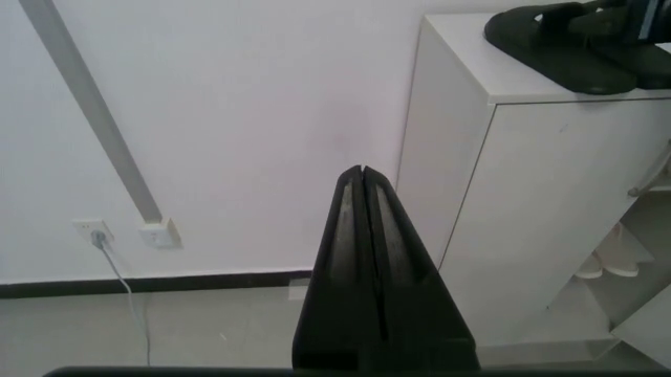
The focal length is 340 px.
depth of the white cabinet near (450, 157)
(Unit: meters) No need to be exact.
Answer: 0.40 meters
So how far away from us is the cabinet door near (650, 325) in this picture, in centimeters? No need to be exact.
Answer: 64 centimeters
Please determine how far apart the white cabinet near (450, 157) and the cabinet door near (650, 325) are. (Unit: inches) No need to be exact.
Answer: 23 inches
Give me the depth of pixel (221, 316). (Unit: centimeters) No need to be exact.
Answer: 85 centimeters
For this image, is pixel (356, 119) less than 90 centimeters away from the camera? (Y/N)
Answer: Y
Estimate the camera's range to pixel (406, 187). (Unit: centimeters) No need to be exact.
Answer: 62 centimeters
